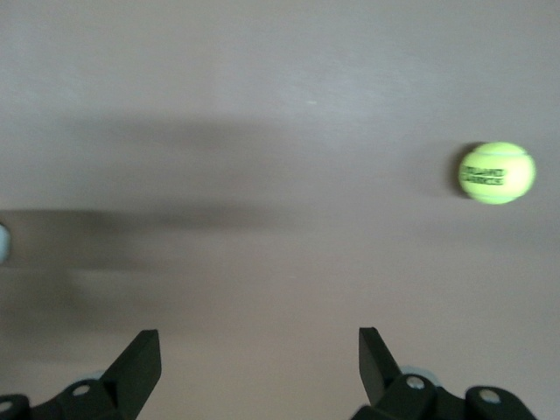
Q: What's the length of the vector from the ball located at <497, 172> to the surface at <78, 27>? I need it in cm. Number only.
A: 46.7
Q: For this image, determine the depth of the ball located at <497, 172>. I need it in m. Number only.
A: 0.349
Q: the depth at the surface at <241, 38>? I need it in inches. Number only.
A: 14.3
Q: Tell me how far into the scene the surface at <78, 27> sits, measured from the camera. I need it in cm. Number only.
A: 35.6
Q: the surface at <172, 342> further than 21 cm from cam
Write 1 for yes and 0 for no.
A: 1
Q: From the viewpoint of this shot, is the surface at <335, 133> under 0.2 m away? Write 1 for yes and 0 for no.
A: 0
